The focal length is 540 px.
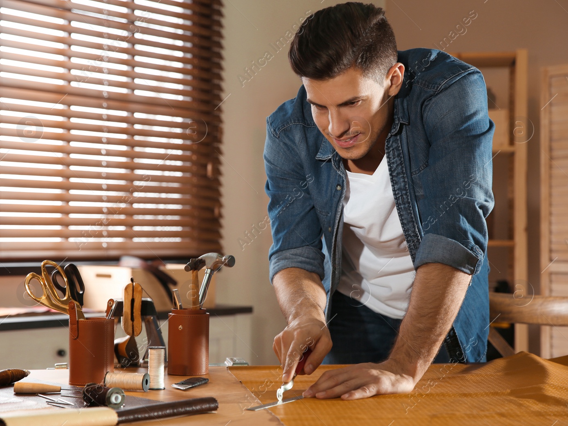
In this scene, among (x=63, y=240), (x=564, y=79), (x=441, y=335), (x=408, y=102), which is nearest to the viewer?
(x=441, y=335)

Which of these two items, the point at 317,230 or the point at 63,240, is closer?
the point at 317,230

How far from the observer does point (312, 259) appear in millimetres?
1278

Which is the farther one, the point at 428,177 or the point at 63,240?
the point at 63,240

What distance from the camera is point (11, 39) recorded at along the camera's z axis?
1.87 m

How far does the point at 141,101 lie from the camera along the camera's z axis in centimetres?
216

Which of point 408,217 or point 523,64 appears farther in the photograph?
point 523,64

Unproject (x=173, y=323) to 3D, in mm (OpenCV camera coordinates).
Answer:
(-199, 199, 967)

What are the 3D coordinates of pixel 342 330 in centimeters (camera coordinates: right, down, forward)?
(15, 31, 142)

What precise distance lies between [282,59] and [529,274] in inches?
62.9

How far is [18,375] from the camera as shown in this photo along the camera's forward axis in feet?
2.85

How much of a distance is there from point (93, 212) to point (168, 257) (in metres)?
0.36

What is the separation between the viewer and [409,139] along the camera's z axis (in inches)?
47.9

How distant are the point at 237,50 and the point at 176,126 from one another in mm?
464

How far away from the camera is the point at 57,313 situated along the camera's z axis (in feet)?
5.59

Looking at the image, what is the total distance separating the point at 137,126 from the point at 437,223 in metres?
1.47

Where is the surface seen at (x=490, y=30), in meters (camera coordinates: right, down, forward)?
(1.08, -0.95, 2.82)

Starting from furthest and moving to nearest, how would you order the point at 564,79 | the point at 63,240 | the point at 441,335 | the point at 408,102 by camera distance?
the point at 564,79 → the point at 63,240 → the point at 408,102 → the point at 441,335

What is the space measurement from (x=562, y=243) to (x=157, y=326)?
1976mm

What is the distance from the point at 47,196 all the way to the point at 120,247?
330 mm

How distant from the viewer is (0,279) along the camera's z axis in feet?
5.94

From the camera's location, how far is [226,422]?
69cm

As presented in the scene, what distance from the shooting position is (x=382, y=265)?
1358 millimetres
